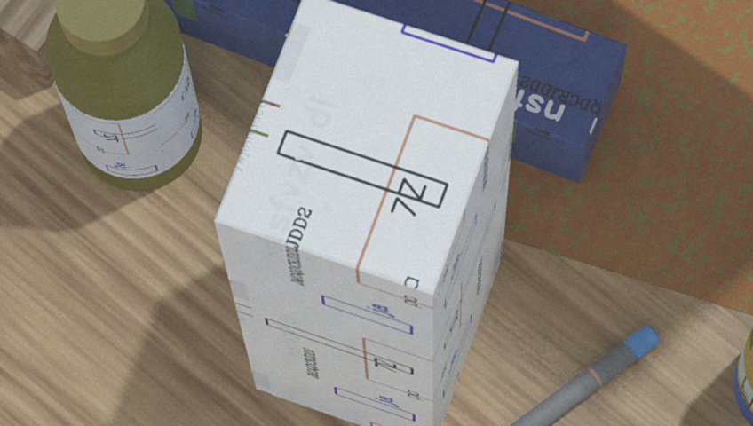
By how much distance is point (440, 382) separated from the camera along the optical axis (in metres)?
0.907

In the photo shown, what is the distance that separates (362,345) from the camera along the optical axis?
2.831 ft

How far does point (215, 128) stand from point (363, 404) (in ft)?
0.442

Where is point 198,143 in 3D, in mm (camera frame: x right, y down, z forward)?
(-67, -26, 1003)

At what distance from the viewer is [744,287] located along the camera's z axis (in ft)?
3.234

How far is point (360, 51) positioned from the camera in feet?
2.634

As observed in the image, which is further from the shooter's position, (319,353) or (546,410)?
(546,410)

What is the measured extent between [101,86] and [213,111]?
10.8 centimetres

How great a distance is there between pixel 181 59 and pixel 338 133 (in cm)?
14.8

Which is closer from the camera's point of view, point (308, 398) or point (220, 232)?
point (220, 232)

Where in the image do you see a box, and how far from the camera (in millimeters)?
[368,215], 786 millimeters

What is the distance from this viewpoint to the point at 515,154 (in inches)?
39.28

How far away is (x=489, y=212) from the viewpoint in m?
0.875

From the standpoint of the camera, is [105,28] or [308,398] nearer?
[105,28]

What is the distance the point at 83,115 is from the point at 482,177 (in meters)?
0.185

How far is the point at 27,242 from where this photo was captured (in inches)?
39.26

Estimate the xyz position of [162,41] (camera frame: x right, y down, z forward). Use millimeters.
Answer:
(-73, -59, 912)

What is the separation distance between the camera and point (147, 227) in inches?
39.30
